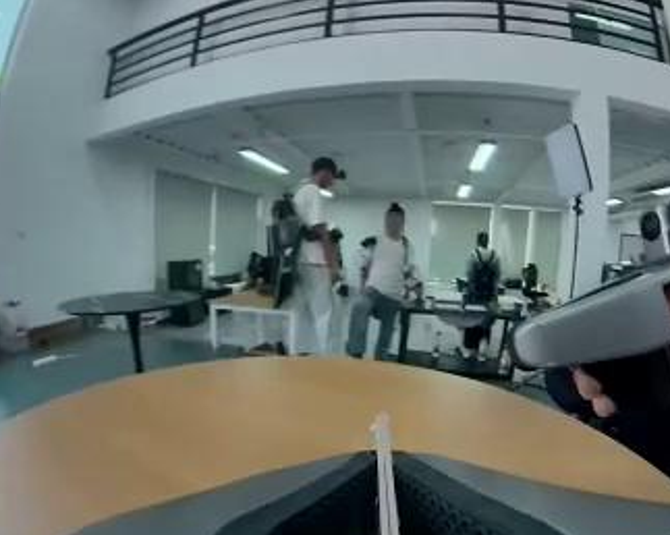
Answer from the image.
Prompt: Is the spot at 322,332 or the spot at 220,125 the nearer one?
(a) the spot at 220,125 (b) the spot at 322,332
Response: (b) the spot at 322,332

Prompt: Q: distance between the spot at 538,158 and the spot at 322,332?
(a) 3.79 metres (b) 1.39 metres (c) 2.29 metres
Response: (a) 3.79 metres

Prompt: distance camera the spot at 538,158
(a) 3.73 metres (b) 12.24 metres (c) 6.76 metres (d) 2.06 metres
Response: (a) 3.73 metres

Prompt: Which is closer to where the photo was taken from, the spot at 125,156 or the spot at 206,50?
(a) the spot at 206,50 (b) the spot at 125,156
Response: (a) the spot at 206,50

Prompt: Order the spot at 324,320 and the spot at 254,146 by distance to the camera: which is closest?
(a) the spot at 254,146 (b) the spot at 324,320
Response: (b) the spot at 324,320

Prompt: need distance the spot at 220,125 to the spot at 206,50
(a) 0.53 metres (b) 0.30 metres (c) 0.94 metres
Response: (c) 0.94 metres

